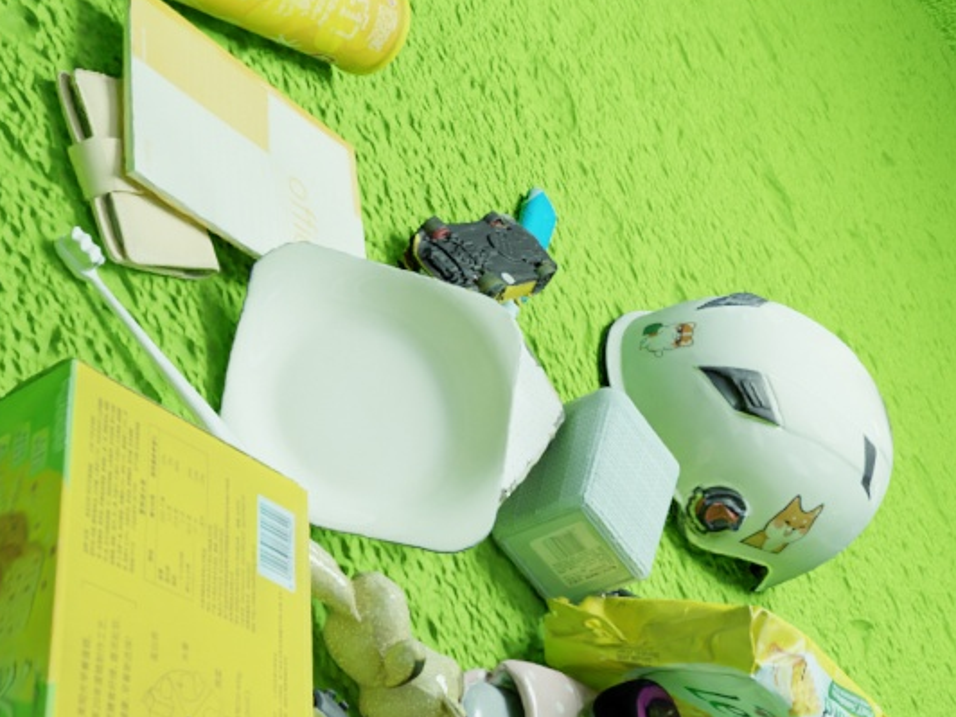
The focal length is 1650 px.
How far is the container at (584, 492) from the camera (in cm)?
108.8
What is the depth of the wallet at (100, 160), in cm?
89.2
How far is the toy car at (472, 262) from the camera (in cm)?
114.8
